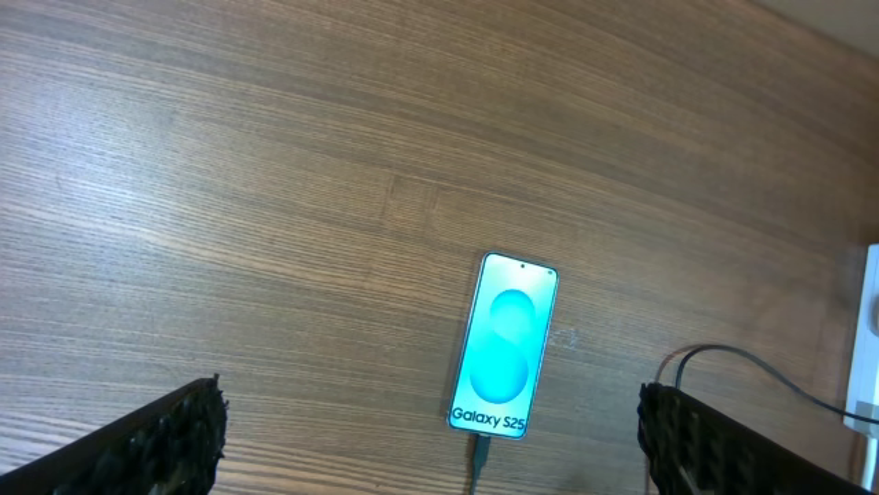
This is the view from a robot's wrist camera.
Physically, the phone is about 0.146 metres in length.
The phone is roughly 0.069 metres across.
The phone has a depth from the camera of 0.376 metres.
